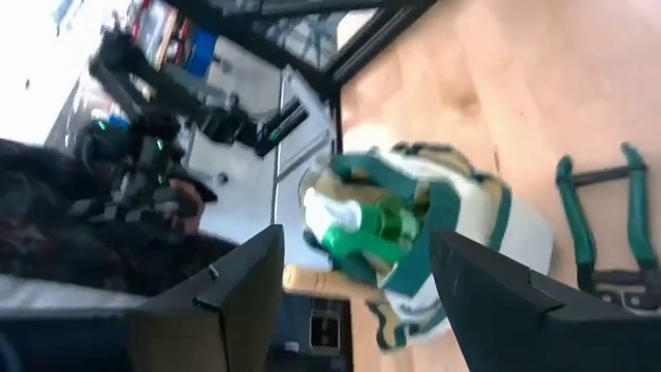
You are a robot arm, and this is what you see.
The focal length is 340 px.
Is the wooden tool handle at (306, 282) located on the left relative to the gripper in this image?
Yep
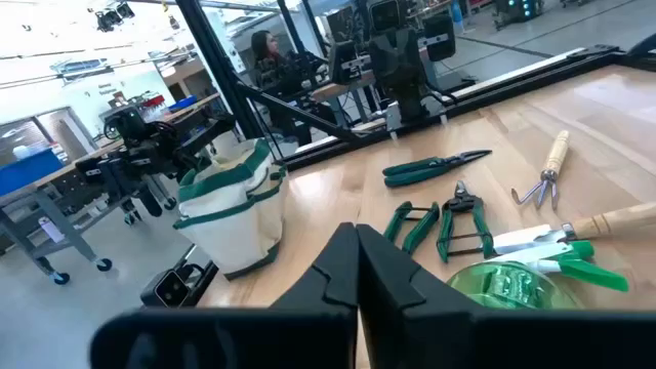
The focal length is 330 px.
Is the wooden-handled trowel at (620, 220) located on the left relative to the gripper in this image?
Nope
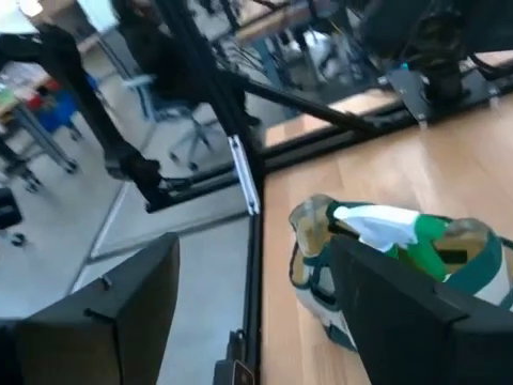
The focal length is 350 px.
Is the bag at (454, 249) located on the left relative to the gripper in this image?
Nope
